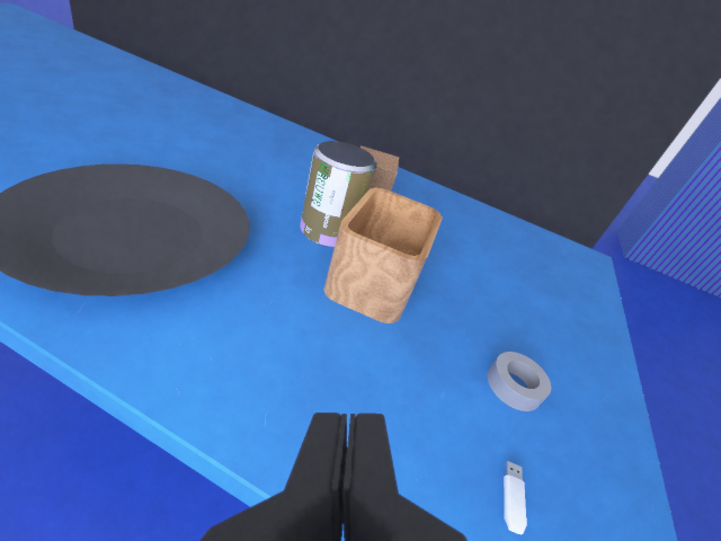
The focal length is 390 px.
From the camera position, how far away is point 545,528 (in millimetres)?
278

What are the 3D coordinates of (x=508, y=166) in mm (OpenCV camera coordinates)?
(311, -219, 814)

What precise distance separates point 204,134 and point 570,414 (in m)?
0.647

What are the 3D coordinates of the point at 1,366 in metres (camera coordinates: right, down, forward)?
(-0.813, 0.218, 0.878)

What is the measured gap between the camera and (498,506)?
0.282 metres

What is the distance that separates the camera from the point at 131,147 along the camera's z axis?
552mm

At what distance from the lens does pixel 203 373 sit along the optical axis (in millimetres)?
305

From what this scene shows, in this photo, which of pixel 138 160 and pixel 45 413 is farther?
pixel 45 413

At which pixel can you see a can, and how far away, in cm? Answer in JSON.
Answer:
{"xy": [335, 188], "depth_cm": 42.9}

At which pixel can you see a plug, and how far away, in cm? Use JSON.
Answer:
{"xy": [514, 498], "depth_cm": 28.2}

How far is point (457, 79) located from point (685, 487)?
4.159ft

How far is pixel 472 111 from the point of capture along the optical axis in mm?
791

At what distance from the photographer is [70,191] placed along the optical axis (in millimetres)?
421

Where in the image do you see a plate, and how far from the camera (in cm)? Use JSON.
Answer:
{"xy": [117, 230], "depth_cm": 40.3}

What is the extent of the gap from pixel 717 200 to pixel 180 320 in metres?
2.522

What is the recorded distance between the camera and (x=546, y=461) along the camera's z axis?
322mm

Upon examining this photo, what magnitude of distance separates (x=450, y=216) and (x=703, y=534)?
1116mm

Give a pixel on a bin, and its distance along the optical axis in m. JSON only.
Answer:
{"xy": [374, 265], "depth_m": 0.367}

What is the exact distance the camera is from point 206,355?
31.9 centimetres

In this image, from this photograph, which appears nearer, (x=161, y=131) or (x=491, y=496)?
(x=491, y=496)
